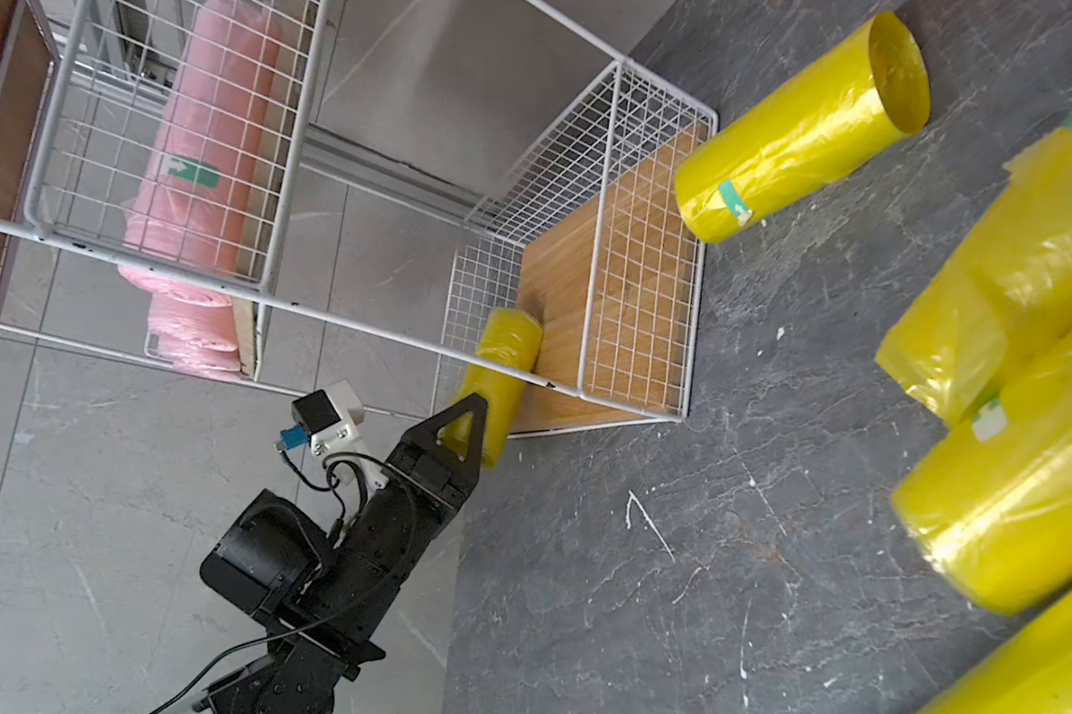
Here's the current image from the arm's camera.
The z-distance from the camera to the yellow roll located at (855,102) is 26.1 centimeters.
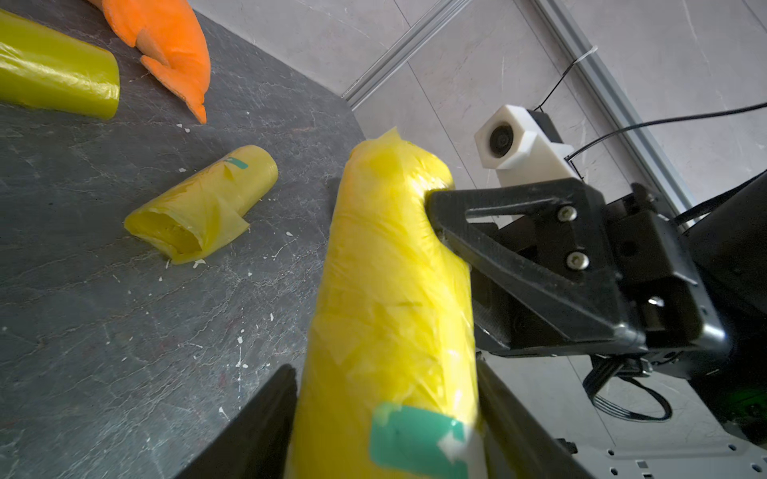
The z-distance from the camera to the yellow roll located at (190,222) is 19.2 centimeters.
